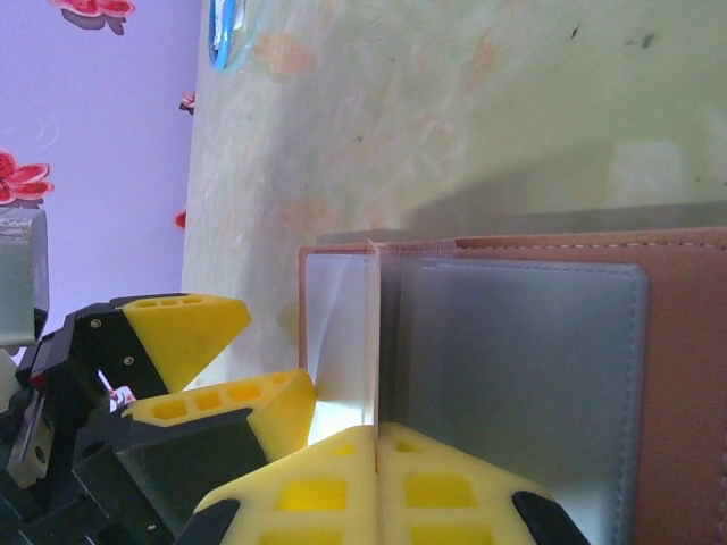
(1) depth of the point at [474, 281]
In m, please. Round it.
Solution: It's about 0.10 m away.
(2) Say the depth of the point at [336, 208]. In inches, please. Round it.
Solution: That's 7 in.
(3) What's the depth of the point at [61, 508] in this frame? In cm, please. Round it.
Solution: Roughly 13 cm from the viewpoint.
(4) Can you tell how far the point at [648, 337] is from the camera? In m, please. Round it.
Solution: Estimated at 0.07 m.
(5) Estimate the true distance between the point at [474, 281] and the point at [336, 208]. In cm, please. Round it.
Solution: Straight line: 9 cm.
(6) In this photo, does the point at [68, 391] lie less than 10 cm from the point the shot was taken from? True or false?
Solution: False.
